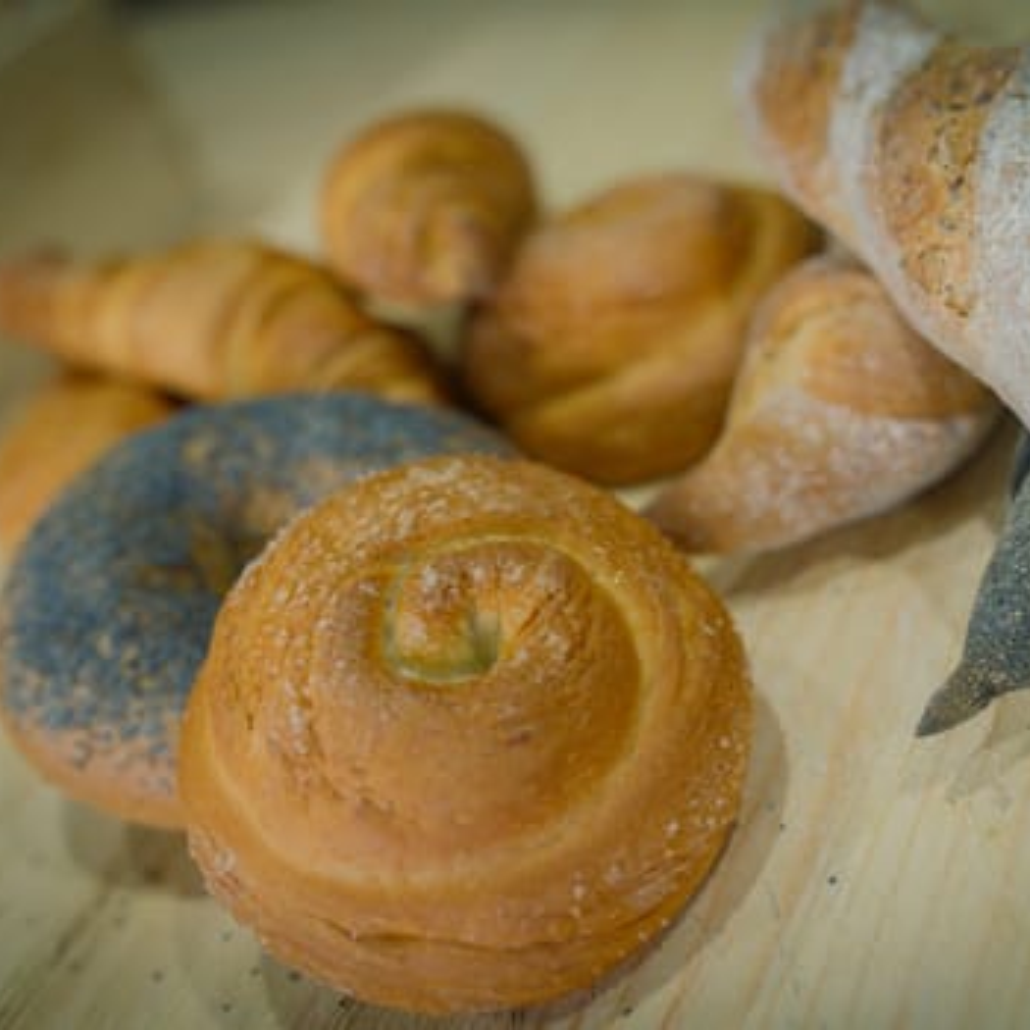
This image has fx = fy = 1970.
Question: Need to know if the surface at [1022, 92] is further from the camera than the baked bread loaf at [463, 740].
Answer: yes

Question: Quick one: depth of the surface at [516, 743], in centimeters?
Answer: The camera is 34.6 cm from the surface at [516, 743].

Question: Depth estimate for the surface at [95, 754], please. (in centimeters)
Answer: Around 40.7 cm.

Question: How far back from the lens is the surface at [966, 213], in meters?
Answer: Maybe 0.391 m.

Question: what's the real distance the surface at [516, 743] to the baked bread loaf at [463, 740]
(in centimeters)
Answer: About 0.9 cm, straight-line.

